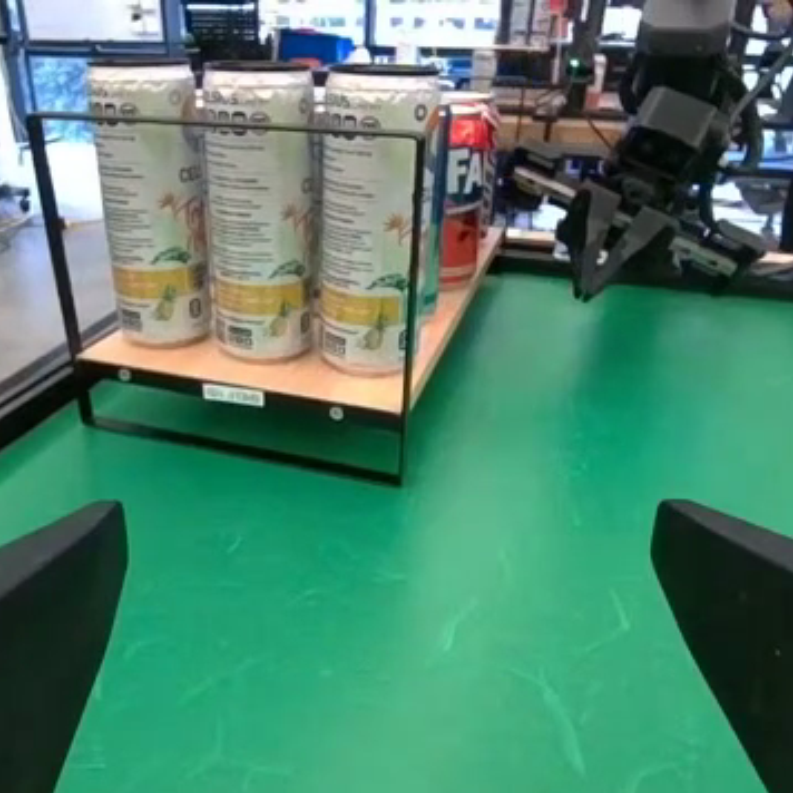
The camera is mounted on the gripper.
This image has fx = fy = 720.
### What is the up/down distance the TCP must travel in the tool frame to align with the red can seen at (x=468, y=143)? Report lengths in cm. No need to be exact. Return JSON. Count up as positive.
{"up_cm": 6}

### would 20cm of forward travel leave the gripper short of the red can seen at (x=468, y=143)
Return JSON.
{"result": true}

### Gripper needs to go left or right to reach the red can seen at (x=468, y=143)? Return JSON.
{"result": "right"}

